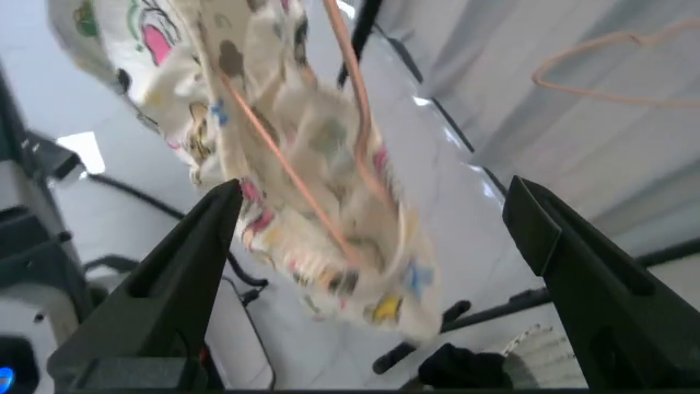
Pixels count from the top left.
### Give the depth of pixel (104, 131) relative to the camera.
114.4 cm

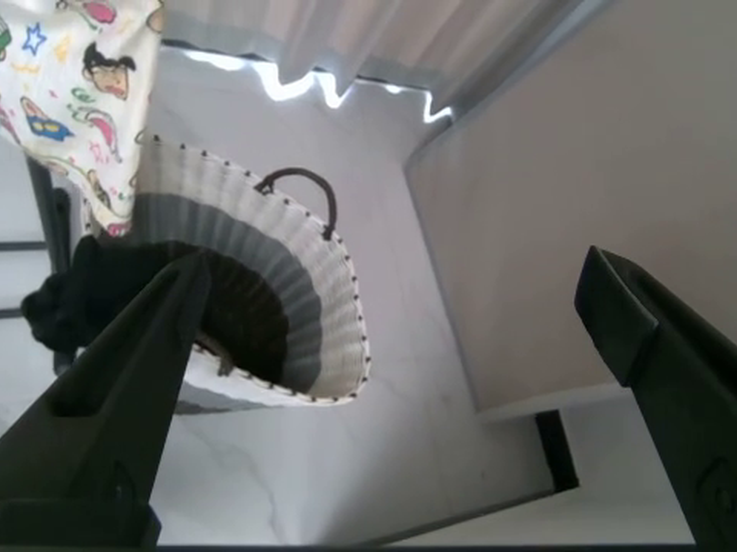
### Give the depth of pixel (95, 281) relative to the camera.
59.3 cm

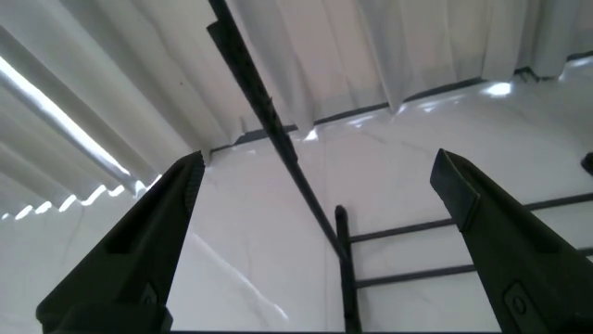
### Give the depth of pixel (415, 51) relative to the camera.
117.1 cm

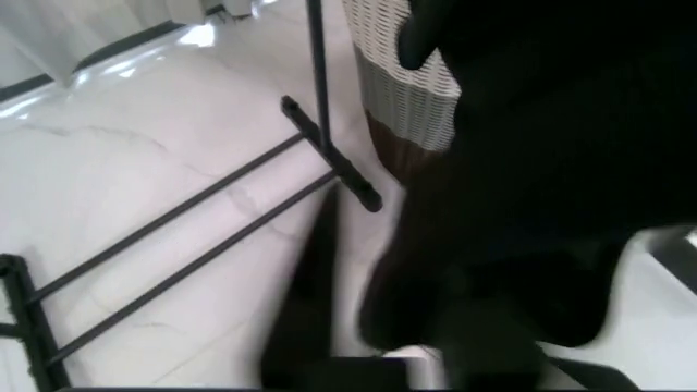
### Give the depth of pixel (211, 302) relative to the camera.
72.4 cm

